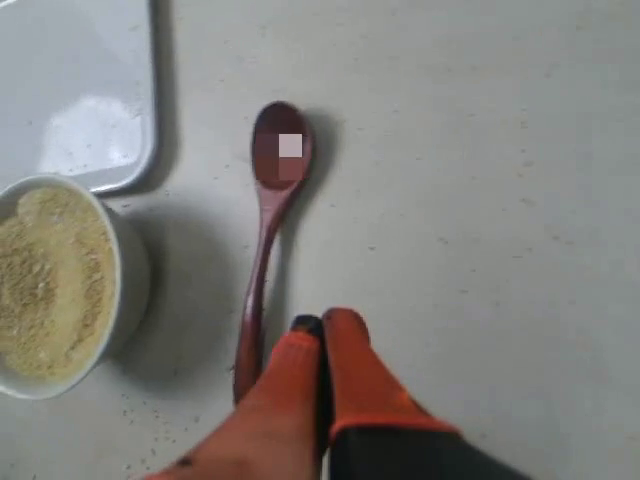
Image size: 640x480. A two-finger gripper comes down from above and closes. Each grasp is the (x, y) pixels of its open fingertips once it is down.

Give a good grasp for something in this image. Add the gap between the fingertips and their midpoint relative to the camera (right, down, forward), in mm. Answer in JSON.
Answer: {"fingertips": [[236, 252], [299, 260]], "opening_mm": 41, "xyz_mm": [-30, 21, 280]}

